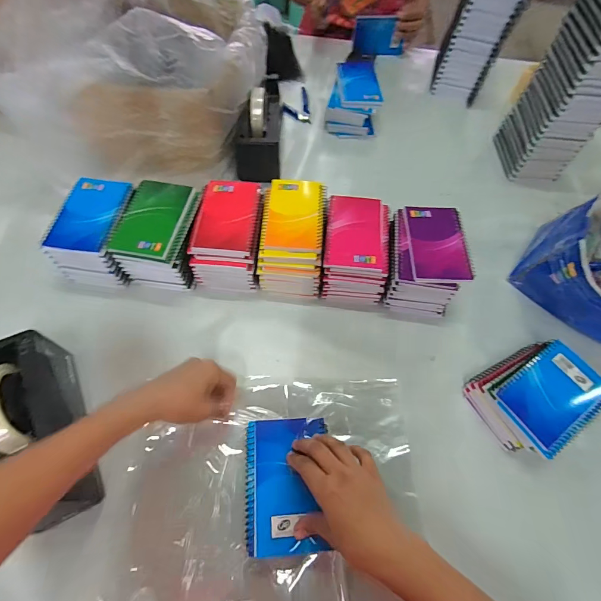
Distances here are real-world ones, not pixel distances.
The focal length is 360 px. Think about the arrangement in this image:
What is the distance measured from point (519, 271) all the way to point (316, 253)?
1.103 feet

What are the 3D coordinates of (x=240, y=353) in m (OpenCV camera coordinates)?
(-0.088, 0.078, 0.519)

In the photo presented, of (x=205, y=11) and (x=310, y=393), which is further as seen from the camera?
(x=205, y=11)

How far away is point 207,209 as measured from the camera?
52.5cm

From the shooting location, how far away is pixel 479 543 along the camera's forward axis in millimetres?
432

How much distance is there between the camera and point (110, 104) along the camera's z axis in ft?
1.619

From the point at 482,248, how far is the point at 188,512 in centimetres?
65.4

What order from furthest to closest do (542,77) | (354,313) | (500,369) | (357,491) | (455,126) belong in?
1. (455,126)
2. (542,77)
3. (354,313)
4. (500,369)
5. (357,491)

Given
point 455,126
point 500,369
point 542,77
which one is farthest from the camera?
point 455,126

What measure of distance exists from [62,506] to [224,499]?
185 mm

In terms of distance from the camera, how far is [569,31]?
1.858ft

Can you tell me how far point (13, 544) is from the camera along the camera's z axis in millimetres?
259

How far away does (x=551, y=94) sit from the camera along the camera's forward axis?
0.603 metres

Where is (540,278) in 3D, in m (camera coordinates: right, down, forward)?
(0.362, -0.033, 0.536)

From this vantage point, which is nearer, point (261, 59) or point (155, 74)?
point (155, 74)

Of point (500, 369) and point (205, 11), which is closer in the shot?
point (500, 369)

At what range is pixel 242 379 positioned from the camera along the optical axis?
0.500 m

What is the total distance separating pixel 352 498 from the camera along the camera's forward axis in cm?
31.6

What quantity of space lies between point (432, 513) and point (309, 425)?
0.207 m

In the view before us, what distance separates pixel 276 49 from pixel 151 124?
567mm

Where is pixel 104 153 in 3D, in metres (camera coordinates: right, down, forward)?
(-0.309, -0.232, 0.562)

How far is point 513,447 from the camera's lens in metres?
0.452

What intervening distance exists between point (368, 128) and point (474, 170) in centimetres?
28.1
